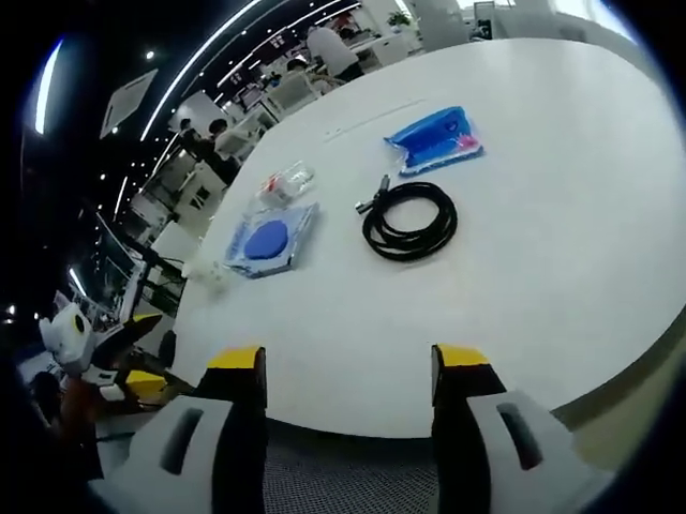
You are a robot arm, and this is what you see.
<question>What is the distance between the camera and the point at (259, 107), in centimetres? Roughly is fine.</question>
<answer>About 289 centimetres.</answer>
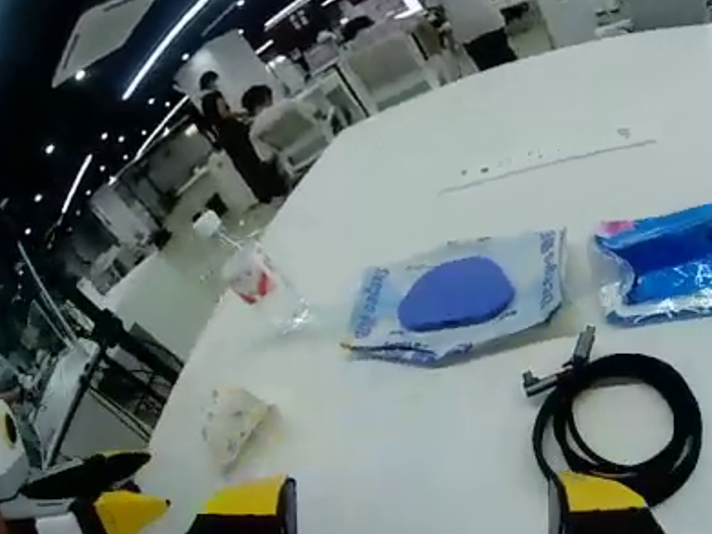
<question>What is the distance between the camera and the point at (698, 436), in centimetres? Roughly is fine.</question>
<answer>About 13 centimetres.</answer>
